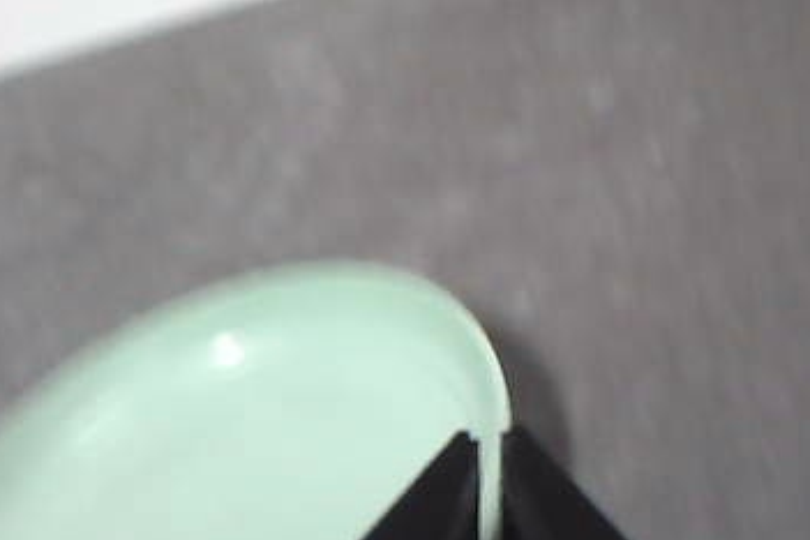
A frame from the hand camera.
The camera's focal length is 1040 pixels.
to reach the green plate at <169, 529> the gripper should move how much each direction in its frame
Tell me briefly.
The move is 3.9 inches to the left, 5.4 inches down and 6.5 inches forward.
